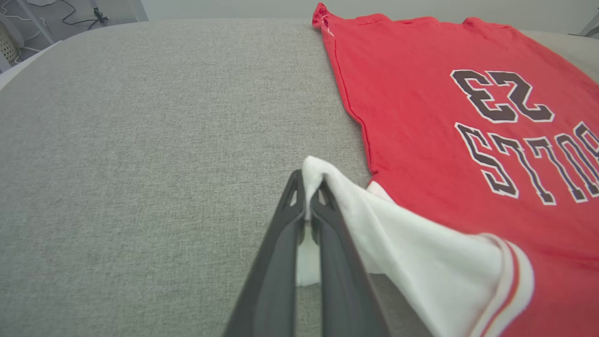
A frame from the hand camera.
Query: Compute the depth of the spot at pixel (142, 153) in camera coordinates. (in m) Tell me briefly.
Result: Maybe 0.159 m.
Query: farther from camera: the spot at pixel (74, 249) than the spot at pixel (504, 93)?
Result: No
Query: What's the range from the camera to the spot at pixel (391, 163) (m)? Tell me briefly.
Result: Its depth is about 0.162 m.
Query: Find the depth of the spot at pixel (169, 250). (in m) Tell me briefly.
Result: It's about 0.126 m away.
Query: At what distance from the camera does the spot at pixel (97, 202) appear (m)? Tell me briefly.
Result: 0.138 m from the camera.
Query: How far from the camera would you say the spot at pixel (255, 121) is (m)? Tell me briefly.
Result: It's roughly 0.181 m from the lens.
